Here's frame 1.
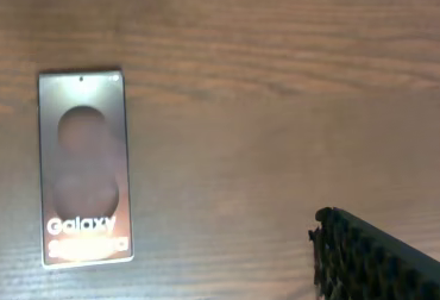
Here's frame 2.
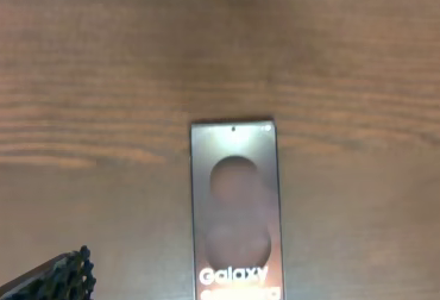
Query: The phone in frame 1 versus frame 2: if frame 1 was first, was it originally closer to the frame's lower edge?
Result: no
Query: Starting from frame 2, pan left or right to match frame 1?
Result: right
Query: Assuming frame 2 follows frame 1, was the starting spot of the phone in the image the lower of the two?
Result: no
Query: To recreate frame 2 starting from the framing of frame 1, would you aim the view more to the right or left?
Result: left
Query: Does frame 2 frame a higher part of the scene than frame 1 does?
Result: yes
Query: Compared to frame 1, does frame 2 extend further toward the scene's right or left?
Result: left
